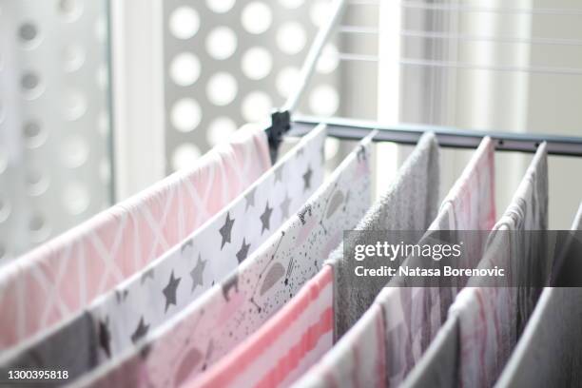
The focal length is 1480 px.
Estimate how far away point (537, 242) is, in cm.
133.7
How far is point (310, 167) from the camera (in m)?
1.461
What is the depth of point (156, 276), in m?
1.128
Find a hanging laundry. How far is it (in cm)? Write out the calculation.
Pixel: (388, 215)
Edge pixels: (335, 331), (436, 139)
Size in the image = √((436 - 335)² + (331 - 139)²) = 217 px
Real size ≈ 20.0 cm
Distance = focal length × real size / size in the image = 1480 × 20.0 / 217 = 136.4 cm
